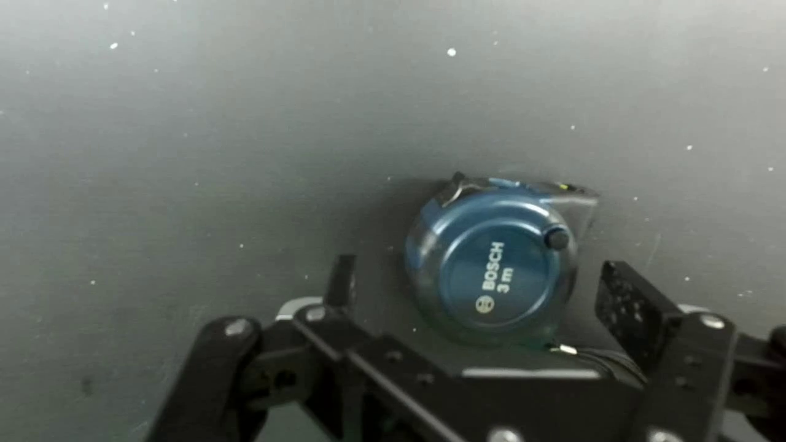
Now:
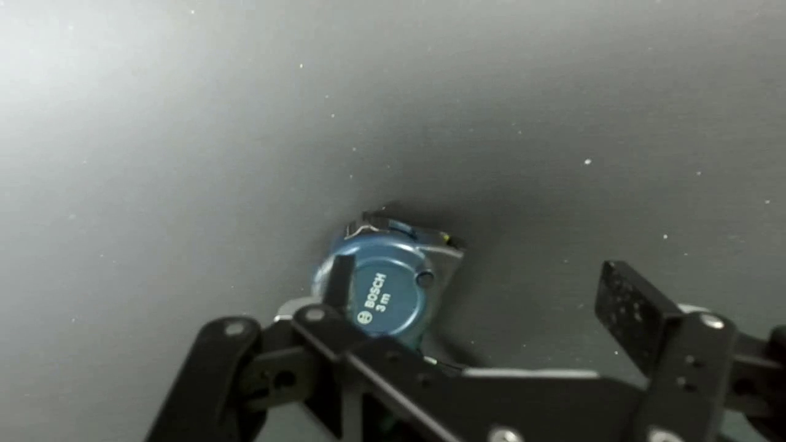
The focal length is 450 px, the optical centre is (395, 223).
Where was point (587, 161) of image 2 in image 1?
[452, 52]
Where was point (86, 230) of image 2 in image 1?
out of view
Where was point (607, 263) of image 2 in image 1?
on the gripper
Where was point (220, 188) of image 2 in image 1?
out of view
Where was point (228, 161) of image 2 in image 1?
out of view
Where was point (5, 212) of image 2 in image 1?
out of view
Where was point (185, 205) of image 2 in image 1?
out of view
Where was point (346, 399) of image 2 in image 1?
on the gripper
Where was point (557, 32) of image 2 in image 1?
out of view
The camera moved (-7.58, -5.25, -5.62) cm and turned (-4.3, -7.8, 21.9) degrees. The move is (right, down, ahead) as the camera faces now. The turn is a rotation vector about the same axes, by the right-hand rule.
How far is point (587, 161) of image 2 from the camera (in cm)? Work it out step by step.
Same point in image 1: (452, 52)
Lens distortion: small
Corrected for the turn = (452, 52) rotated by (4.3, 7.8, -21.9) degrees = (438, -12)
Shift in y = -12 - 161 = -173 px
Pixels from centre = -12 - 223 = -235 px
Depth = (focal length * move down - pixels from centre * move ahead) / shift = (450 * (-5.25) - (-235) * (-5.62)) / (-173) = (-2362.5 - 1320.7) / (-173) = -3683.2 / (-173) = 21.3 cm
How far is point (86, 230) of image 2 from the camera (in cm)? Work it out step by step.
Same point in image 1: out of view, so can't triangulate
Depth ~ 22.2 cm
